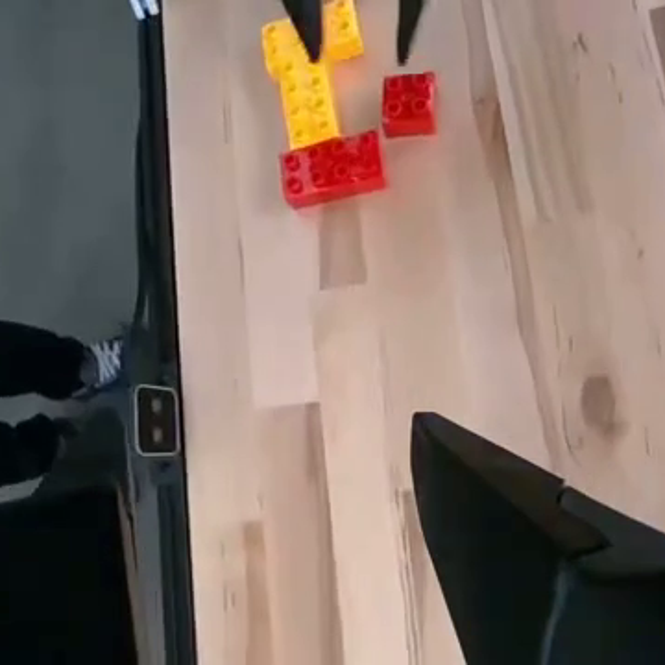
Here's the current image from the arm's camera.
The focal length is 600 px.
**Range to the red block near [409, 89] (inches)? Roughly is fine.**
14 inches

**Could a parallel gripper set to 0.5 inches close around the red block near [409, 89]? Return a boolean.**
false

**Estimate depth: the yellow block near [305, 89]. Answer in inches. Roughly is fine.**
15 inches

